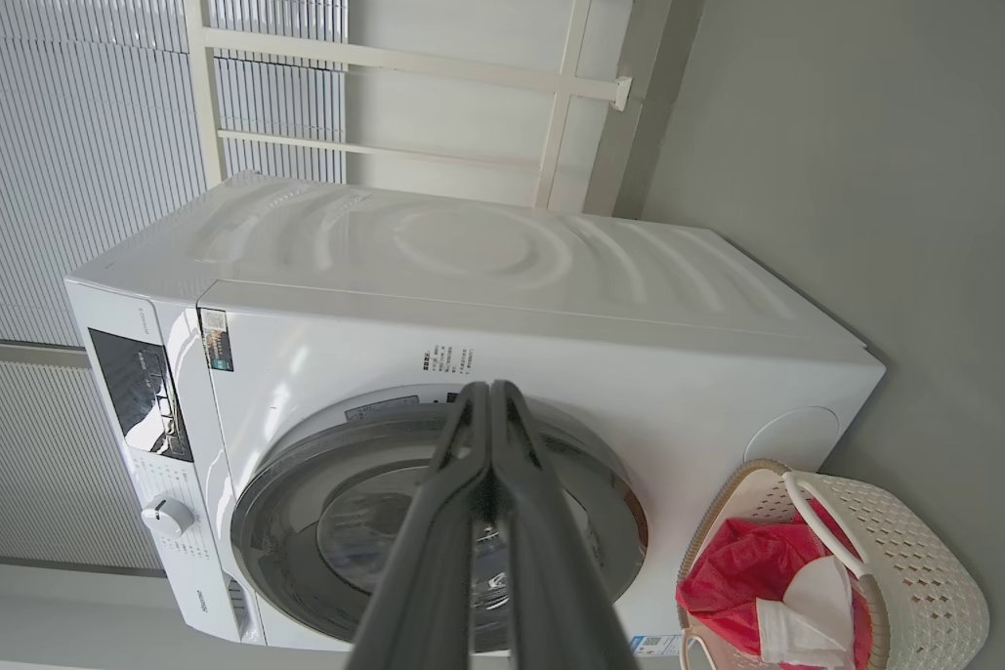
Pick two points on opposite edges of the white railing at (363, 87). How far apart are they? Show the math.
True size ≈ 97.8 cm
Opposite edges: (192, 87), (629, 87)
Size in the image = 629 − 192 = 437 px
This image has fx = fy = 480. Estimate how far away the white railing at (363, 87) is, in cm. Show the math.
Distance = focal length × true size / size in the image = 480 × 97.8 / 437 = 107.4 cm
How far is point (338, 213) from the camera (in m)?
0.65
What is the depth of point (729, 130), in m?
0.82
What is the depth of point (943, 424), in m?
0.43
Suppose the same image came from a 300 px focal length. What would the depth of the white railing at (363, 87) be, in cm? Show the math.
Distance = focal length × true size / size in the image = 300 × 97.8 / 437 = 67.1 cm
